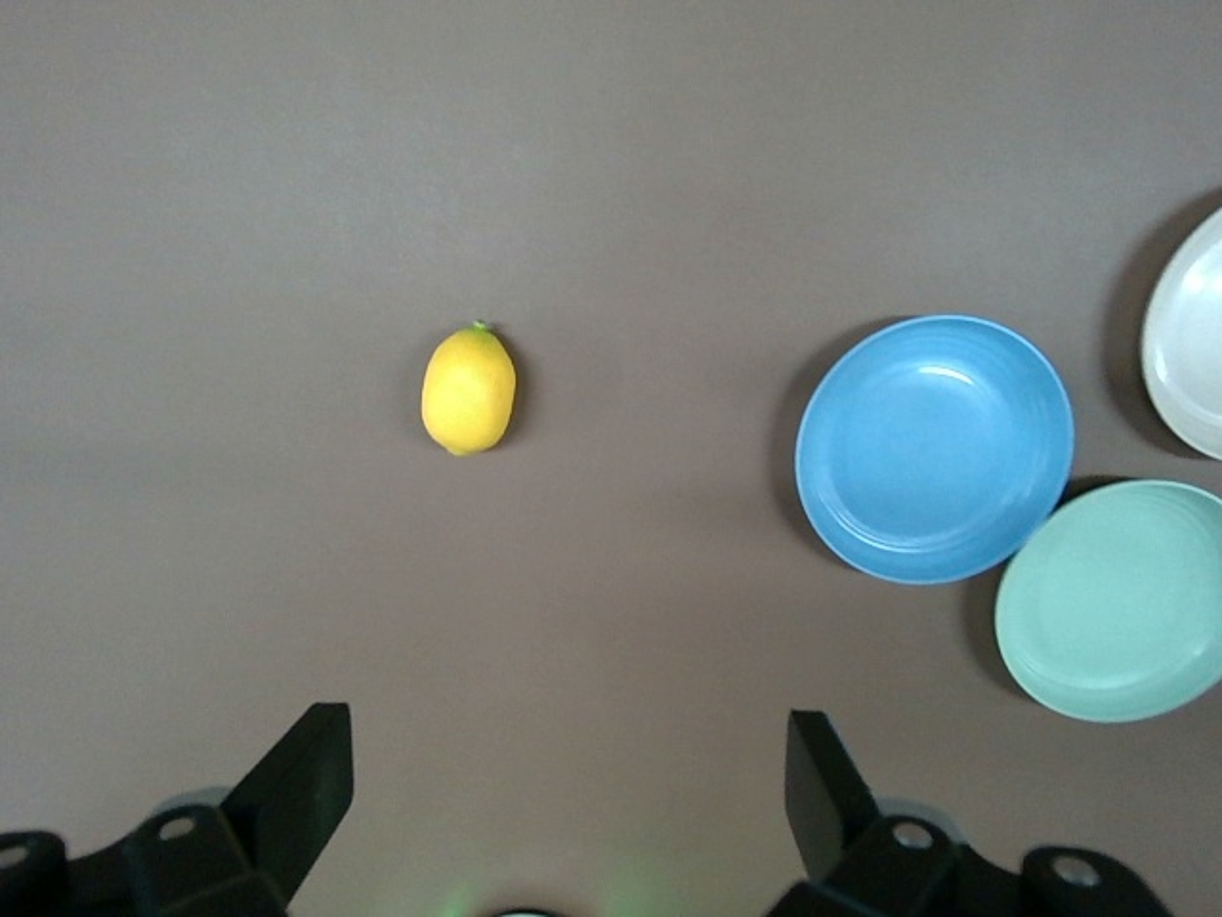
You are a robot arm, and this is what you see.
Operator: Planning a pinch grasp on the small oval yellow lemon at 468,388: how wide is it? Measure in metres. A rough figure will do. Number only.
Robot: 0.06
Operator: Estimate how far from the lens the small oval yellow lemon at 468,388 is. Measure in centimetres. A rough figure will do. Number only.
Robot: 49
